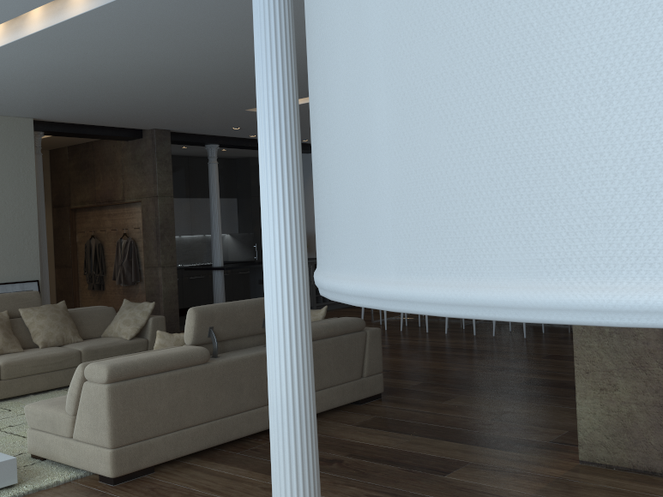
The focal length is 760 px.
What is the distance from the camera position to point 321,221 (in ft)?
1.69

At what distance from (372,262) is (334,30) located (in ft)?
0.48

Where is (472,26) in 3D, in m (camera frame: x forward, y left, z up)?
(0.35, -0.07, 0.10)

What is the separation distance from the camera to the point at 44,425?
4947mm

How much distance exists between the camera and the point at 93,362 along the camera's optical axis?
181 inches

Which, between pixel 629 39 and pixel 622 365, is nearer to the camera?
pixel 629 39

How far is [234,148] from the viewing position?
12.9 m

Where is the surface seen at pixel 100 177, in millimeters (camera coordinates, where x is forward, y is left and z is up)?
(11854, 3548, 1093)

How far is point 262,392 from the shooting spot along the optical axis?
17.5 ft

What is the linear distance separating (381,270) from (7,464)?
15.2 ft

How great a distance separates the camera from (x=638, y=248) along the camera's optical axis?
302 mm

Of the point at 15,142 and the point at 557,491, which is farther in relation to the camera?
the point at 15,142

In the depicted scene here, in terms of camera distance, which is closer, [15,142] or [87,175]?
[15,142]

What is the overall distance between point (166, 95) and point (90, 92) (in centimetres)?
80

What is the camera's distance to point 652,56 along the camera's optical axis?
295 mm

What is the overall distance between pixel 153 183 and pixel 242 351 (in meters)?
6.11

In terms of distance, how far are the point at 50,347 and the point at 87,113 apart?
313cm

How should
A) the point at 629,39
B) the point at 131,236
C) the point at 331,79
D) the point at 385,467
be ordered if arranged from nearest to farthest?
the point at 629,39
the point at 331,79
the point at 385,467
the point at 131,236

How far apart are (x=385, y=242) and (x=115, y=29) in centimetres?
580

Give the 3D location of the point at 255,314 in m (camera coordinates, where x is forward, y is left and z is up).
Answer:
(5.52, 0.55, -0.48)

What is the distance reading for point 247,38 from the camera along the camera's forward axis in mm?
6113

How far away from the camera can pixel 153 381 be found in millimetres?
4671

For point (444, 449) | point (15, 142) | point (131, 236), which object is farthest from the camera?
point (131, 236)
